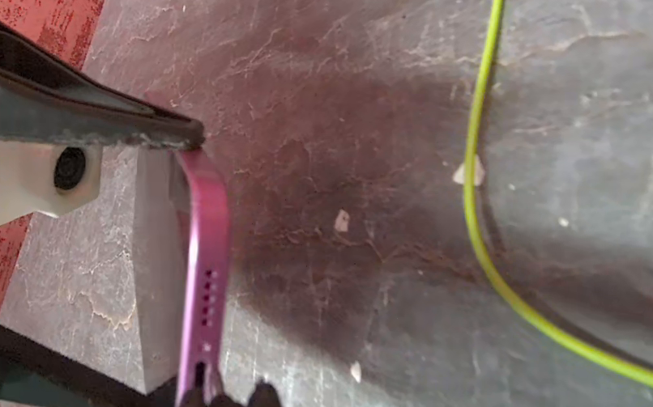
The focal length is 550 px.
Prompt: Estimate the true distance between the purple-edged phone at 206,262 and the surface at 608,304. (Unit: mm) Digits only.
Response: 84

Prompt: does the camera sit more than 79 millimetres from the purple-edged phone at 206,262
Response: yes

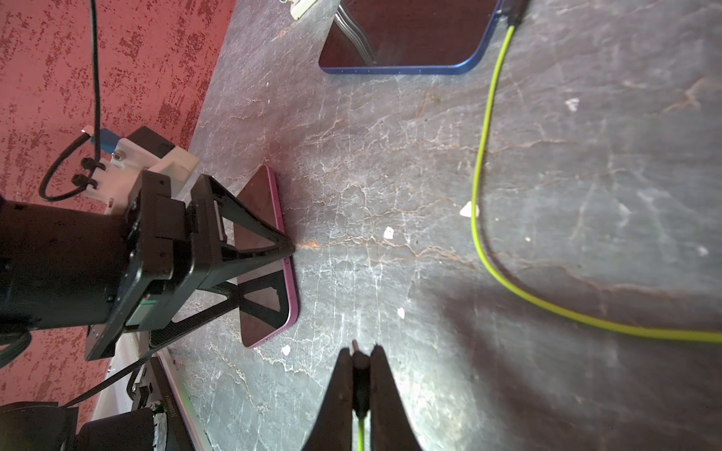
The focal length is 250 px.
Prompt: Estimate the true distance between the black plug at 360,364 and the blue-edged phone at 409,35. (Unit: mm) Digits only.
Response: 186

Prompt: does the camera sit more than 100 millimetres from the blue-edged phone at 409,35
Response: yes

